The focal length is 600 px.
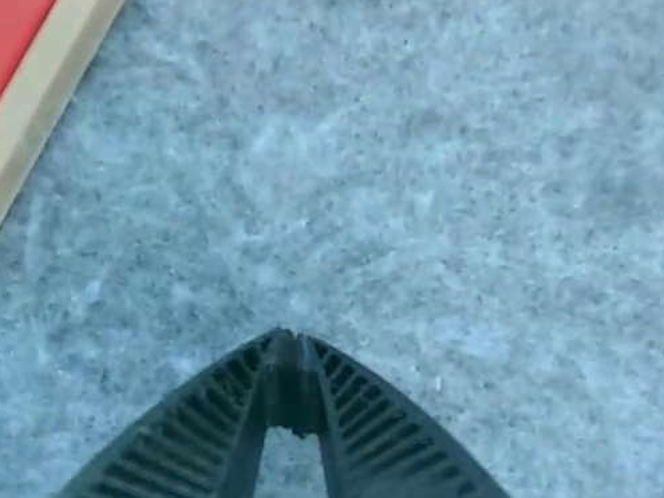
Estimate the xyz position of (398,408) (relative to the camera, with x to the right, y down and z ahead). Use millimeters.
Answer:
(11, 27, 102)

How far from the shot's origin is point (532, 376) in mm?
133

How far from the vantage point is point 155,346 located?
14.0 cm

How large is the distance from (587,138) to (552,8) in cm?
3.3

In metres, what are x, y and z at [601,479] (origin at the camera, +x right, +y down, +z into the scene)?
(0.057, 0.049, 0.129)

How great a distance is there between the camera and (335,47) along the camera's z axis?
5.77 inches

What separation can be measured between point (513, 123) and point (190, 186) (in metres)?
0.078

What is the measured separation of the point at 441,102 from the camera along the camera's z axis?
5.61 inches

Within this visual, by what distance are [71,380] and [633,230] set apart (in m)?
0.132

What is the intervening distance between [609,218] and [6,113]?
0.142 metres

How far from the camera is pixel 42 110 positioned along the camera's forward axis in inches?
5.60

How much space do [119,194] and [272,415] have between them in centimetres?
6.7

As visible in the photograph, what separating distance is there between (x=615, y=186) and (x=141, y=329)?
11.3cm

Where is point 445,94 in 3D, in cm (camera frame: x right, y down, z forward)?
(2.7, -3.7, 14.3)

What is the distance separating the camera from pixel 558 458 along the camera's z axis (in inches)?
5.13

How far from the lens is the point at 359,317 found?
0.449ft

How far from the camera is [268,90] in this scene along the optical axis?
146 mm

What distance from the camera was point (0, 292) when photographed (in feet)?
0.475
